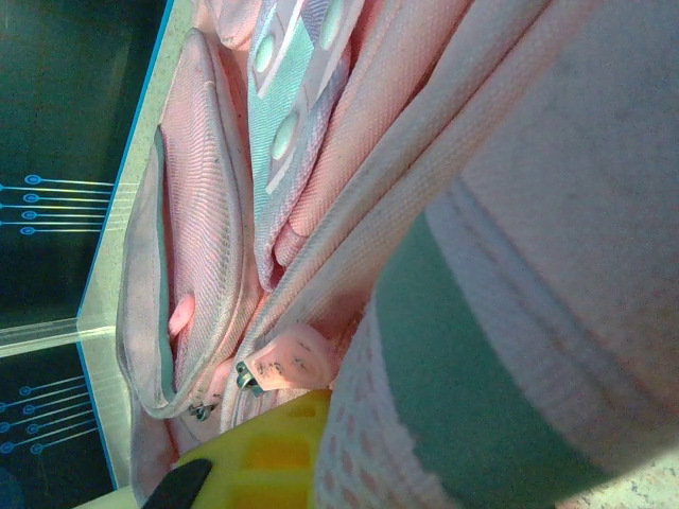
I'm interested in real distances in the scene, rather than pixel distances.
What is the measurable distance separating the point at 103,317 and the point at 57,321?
0.26 m

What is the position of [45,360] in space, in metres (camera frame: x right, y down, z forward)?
(-0.585, 0.200, 0.812)

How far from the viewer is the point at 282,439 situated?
72 mm

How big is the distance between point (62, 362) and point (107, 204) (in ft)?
1.31

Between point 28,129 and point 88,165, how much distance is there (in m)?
0.09

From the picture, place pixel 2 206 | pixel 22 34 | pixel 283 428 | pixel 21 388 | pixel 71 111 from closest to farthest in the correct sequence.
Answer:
pixel 283 428
pixel 22 34
pixel 71 111
pixel 2 206
pixel 21 388

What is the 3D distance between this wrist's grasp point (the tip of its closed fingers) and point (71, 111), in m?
0.55

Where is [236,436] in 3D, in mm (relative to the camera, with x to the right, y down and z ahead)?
(-18, 30, 70)

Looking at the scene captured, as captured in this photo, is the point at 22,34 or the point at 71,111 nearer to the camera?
the point at 22,34

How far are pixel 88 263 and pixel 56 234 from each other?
10.3 centimetres

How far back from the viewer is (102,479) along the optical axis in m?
0.75

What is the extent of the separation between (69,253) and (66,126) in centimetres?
27.6

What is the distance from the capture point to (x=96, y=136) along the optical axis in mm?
529

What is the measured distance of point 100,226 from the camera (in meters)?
0.67

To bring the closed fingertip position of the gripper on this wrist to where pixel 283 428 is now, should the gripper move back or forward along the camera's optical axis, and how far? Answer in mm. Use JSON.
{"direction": "back", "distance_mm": 20}

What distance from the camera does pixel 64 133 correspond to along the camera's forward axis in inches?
19.92

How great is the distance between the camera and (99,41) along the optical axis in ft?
1.43

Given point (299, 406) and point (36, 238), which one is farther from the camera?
point (36, 238)

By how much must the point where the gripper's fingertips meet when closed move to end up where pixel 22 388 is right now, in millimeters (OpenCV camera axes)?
(-595, 208, 673)

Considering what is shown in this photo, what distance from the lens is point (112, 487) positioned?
0.75 m

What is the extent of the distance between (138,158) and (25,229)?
0.26m

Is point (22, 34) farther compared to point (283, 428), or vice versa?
point (22, 34)

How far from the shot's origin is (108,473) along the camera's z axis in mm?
756

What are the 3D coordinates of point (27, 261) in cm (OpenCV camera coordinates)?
(-50.8, 0.4, 66.5)

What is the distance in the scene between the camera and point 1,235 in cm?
59.8

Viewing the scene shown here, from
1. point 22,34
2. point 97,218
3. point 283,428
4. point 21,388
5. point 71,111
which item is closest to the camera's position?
point 283,428

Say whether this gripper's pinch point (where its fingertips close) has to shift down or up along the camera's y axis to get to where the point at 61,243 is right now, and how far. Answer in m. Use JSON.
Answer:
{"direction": "up", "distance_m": 0.059}
